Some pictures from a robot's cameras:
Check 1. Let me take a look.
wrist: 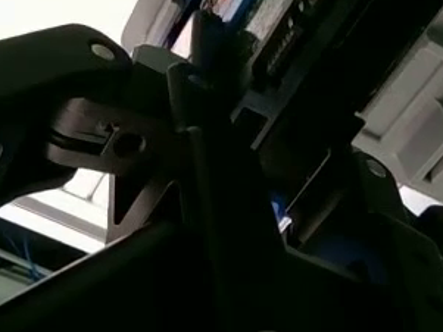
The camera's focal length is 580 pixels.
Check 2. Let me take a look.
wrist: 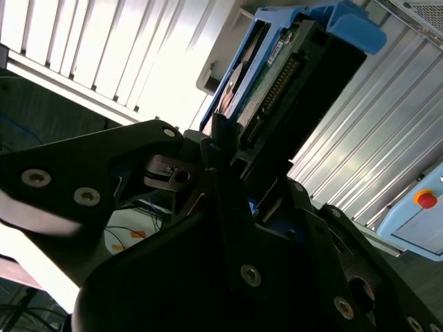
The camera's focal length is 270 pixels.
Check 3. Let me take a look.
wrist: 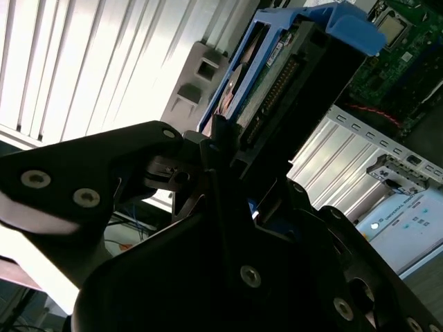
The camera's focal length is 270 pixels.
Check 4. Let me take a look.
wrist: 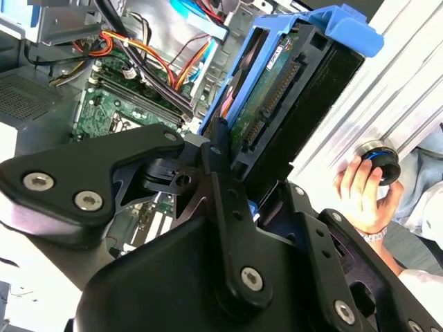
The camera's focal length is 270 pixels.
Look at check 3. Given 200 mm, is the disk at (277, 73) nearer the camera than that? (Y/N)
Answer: Y
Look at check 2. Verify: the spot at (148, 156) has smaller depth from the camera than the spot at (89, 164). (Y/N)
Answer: N
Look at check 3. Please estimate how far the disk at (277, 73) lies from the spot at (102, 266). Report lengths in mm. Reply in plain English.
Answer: They're about 90 mm apart.
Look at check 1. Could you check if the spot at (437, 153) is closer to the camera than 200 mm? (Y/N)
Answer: N
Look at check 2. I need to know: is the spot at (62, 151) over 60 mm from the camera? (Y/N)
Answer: Y
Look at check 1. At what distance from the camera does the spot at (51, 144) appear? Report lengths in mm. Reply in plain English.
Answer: That's 106 mm.
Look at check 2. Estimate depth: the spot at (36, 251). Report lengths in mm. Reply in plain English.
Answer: 67 mm, roughly.
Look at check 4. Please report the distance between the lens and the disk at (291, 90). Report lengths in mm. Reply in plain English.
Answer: Roughly 105 mm.
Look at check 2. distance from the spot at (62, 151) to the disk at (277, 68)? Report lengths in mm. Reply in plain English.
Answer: They're about 87 mm apart.
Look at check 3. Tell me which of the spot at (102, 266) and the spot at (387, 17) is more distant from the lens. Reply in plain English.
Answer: That's the spot at (387, 17).
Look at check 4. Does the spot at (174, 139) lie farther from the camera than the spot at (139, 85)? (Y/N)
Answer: N
